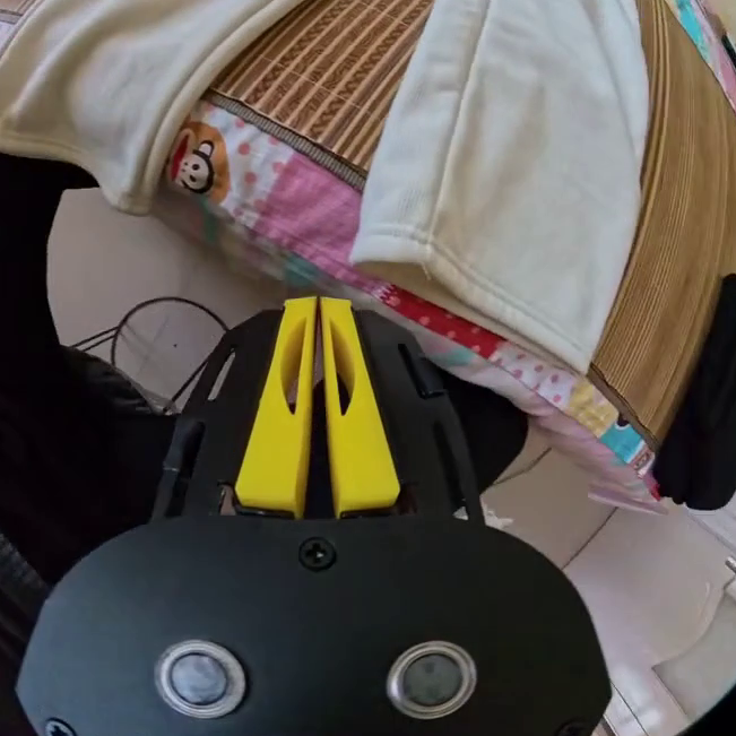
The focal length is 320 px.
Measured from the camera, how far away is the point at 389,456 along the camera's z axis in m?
0.07

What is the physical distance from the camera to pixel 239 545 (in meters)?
0.05

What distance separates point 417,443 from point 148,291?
0.88m

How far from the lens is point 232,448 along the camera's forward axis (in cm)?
6.7

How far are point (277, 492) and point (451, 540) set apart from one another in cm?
3.5

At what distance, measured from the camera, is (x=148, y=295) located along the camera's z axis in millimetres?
691

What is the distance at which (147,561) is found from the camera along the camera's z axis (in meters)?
0.04

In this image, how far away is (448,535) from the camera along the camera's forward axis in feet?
0.18

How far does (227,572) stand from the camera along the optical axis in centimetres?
4.4

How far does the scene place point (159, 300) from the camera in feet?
2.30

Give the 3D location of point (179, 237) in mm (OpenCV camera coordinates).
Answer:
(-484, -325, 666)

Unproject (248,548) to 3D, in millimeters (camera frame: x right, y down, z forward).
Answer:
(-19, 32, 48)

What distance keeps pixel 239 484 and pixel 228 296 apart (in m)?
0.77

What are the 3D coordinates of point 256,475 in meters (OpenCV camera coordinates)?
(-0.023, 0.024, 0.064)

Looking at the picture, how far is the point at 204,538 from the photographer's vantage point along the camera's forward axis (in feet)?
0.16

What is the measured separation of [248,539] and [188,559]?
0.037ft

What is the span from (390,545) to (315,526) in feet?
0.04
